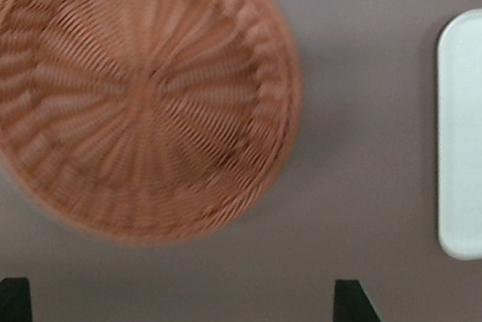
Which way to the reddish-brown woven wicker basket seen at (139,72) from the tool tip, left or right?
left

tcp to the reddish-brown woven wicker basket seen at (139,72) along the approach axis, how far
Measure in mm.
349

